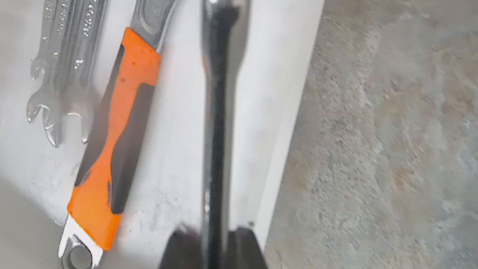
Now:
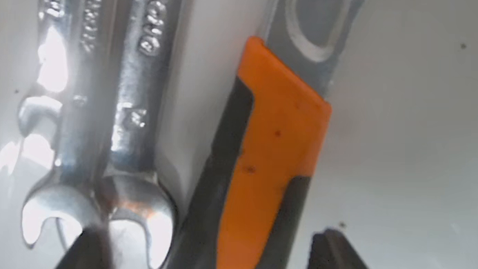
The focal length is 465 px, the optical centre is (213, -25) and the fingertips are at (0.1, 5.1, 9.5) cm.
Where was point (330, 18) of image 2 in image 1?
[157, 16]
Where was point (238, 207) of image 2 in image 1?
[117, 98]
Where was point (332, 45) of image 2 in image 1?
[158, 27]
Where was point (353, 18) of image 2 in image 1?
[166, 15]
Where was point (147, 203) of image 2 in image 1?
[82, 110]
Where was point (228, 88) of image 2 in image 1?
[117, 48]
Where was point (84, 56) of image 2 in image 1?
[58, 36]
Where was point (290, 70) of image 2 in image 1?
[141, 38]
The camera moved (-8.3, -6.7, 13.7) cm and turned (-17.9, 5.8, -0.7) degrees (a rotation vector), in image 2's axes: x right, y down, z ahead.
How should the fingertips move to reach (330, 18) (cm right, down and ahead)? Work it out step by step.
Same point in image 1: (157, 16)
Lens distortion: small
With the camera's turn undone = (157, 16) rotated by (17.9, -5.8, 0.7) degrees = (107, -133)
Disparity in x = 107 - 330 = -223 px
Pixels from centre = 107 - 213 = -106 px
Depth = (focal length · move right - pixels from centre · move ahead) / disparity = (465 · (-8.3) - (-106) · 13.7) / (-223) = (-3859.5 - (-1452.2)) / (-223) = -2407.3 / (-223) = 10.8 cm
Right of the camera = (x - centre x) · depth / focal length = (330 - 213) · 10.8 / 465 = 2.7 cm
Down from the camera = (y - centre y) · depth / focal length = (18 - (-25)) · 10.8 / 465 = 1.0 cm
Offset = (right, down, depth) - fingertips = (2.7, 1.0, 10.8) - (0.1, 5.1, 9.5) = (2.6, -4.1, 1.3) cm
Would closing now pinch that exact spot? no
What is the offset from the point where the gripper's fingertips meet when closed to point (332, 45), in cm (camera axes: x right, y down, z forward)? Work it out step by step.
Same point in image 1: (158, 27)
Lens distortion: small
With the camera's turn undone = (158, 27) rotated by (17.9, -5.8, 0.7) degrees = (108, -121)
Disparity in x = 108 - 332 = -224 px
Pixels from centre = 108 - 213 = -105 px
Depth = (focal length · move right - pixels from centre · move ahead) / disparity = (465 · (-8.3) - (-105) · 13.7) / (-224) = (-3859.5 - (-1438.5)) / (-224) = -2421 / (-224) = 10.8 cm
Right of the camera = (x - centre x) · depth / focal length = (332 - 213) · 10.8 / 465 = 2.8 cm
Down from the camera = (y - centre y) · depth / focal length = (45 - (-25)) · 10.8 / 465 = 1.6 cm
Offset = (right, down, depth) - fingertips = (2.8, 1.6, 10.8) - (0.1, 5.1, 9.5) = (2.7, -3.5, 1.3) cm
Would closing now pinch that exact spot? no
